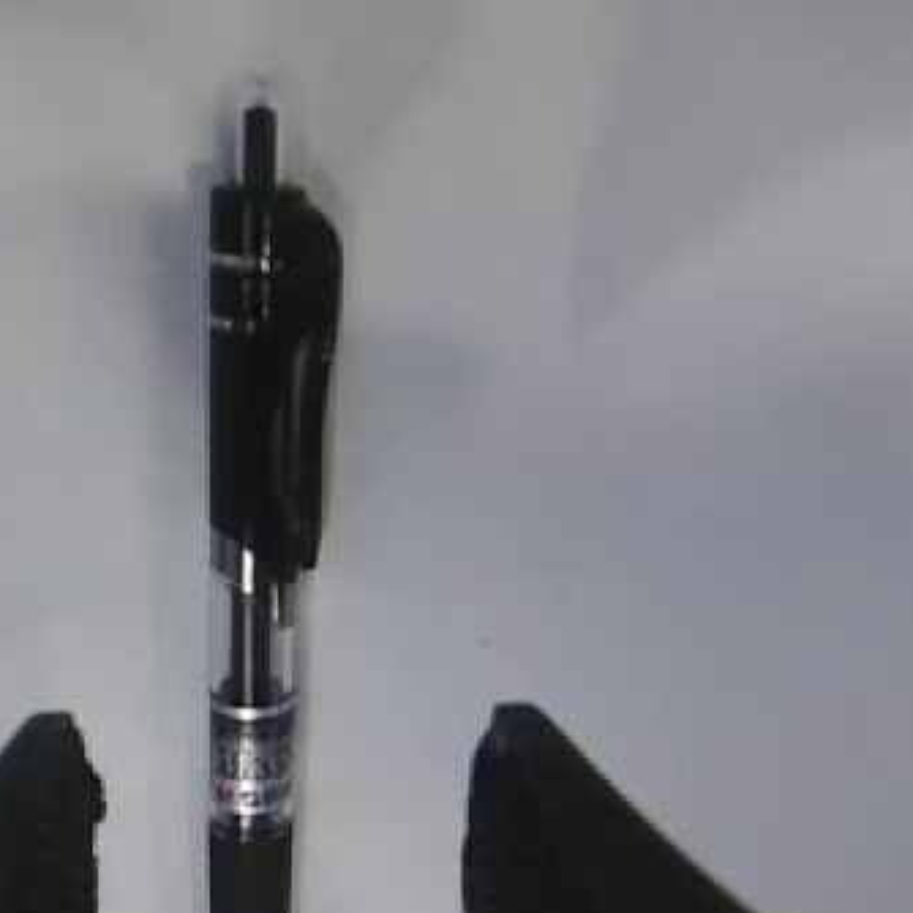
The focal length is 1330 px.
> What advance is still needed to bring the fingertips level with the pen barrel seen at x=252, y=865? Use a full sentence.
Measured along the approach axis, the fingertips are short of the pen barrel seen at x=252, y=865 by 42 millimeters.
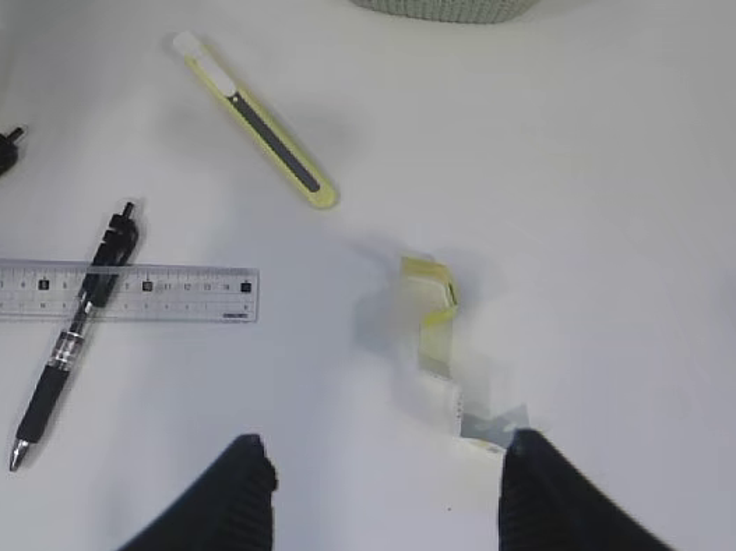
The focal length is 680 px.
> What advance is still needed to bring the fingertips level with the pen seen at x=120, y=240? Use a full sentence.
Measured along the approach axis, the fingertips are short of the pen seen at x=120, y=240 by 248 millimeters.
